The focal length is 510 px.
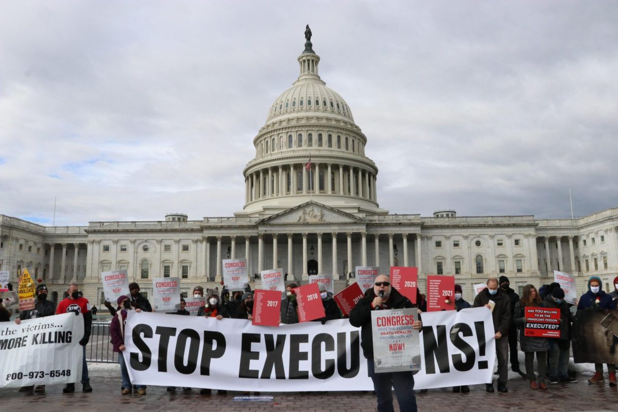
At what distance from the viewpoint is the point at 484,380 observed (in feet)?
39.9

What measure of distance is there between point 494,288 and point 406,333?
225 inches

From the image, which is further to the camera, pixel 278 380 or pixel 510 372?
pixel 510 372

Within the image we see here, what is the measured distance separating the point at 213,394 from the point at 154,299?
15.4 feet

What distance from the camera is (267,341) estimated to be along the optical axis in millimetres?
12547

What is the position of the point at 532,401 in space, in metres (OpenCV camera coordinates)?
(4.99, 4.36, 11.33)

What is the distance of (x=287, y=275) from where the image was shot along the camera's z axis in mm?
69375

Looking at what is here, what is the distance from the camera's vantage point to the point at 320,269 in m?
68.7

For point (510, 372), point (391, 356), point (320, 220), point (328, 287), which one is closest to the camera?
point (391, 356)

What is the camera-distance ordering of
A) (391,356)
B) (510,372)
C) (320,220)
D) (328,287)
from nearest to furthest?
1. (391,356)
2. (510,372)
3. (328,287)
4. (320,220)

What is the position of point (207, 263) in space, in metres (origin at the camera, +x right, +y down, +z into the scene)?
(-14.44, 8.27, 72.44)

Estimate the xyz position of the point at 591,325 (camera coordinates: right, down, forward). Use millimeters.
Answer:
(7609, 3212, 13672)

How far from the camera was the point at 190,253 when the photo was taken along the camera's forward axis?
74.8 m

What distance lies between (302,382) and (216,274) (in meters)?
62.3

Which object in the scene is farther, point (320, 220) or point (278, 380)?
point (320, 220)

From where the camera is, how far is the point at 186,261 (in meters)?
74.6

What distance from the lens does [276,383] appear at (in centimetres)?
1210

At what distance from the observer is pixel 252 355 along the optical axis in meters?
12.5

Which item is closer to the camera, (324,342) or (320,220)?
(324,342)

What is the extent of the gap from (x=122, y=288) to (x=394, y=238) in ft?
196

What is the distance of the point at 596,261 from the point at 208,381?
75334mm

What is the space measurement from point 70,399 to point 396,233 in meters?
62.3

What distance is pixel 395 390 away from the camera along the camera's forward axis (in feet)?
26.1
